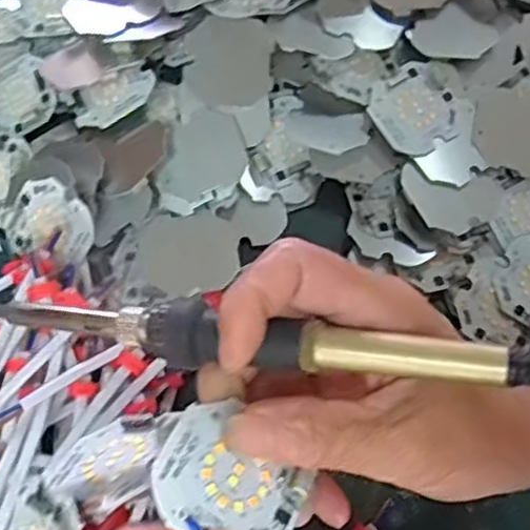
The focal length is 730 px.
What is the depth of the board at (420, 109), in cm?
38.8
